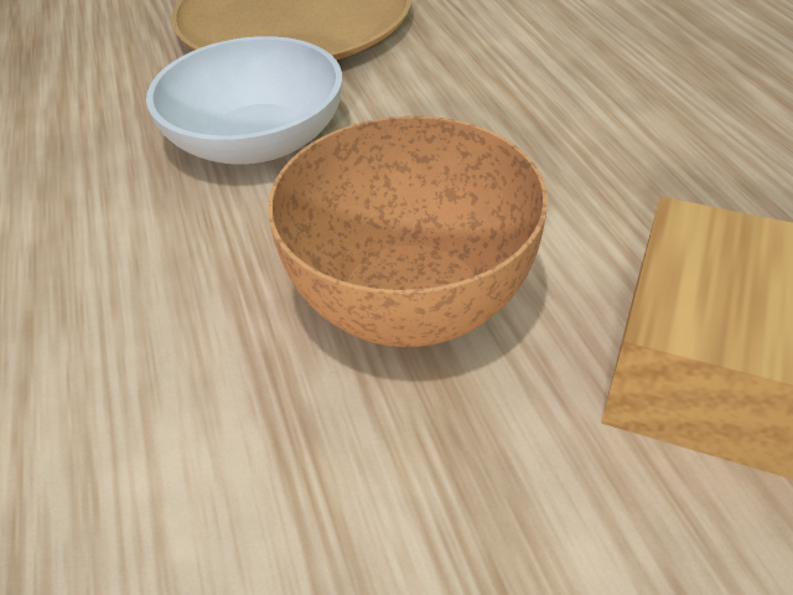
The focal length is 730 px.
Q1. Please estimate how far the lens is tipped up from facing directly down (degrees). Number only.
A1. 43

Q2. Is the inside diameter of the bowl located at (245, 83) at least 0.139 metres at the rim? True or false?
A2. False.

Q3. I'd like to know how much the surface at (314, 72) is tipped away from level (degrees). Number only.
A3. 62

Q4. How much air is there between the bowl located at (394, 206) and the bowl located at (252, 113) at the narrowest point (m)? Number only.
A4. 0.045

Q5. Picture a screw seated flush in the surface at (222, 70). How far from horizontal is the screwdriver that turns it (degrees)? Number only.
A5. 30

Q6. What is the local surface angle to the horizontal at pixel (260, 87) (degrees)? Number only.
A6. 39

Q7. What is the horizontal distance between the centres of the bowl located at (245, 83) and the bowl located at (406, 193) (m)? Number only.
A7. 0.140

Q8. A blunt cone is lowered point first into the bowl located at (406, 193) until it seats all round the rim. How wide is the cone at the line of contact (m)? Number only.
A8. 0.095

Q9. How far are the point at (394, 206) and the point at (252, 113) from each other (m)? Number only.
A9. 0.122

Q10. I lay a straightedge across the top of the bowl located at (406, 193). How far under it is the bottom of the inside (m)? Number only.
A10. 0.049

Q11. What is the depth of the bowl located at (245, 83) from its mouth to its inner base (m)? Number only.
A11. 0.027

